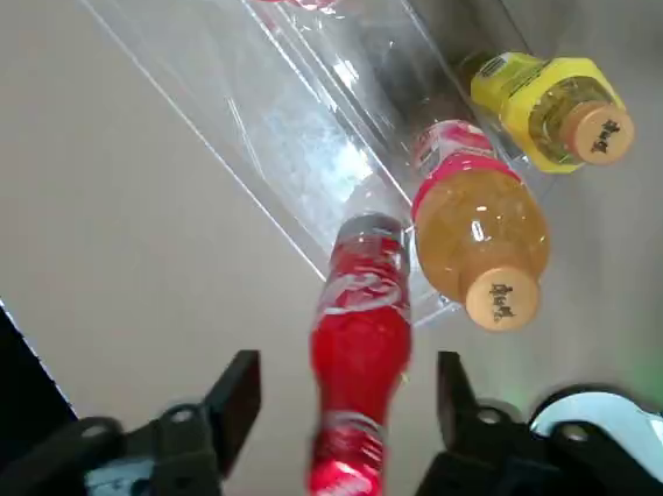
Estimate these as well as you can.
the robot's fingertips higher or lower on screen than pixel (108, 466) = Higher.
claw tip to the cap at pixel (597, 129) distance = 0.16 m.
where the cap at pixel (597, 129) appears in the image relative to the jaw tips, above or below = Above.
